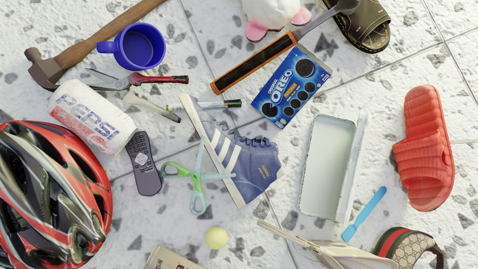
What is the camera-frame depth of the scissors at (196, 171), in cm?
60.1
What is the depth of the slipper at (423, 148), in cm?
65.2
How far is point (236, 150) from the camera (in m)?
0.576
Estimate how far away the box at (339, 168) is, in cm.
65.4
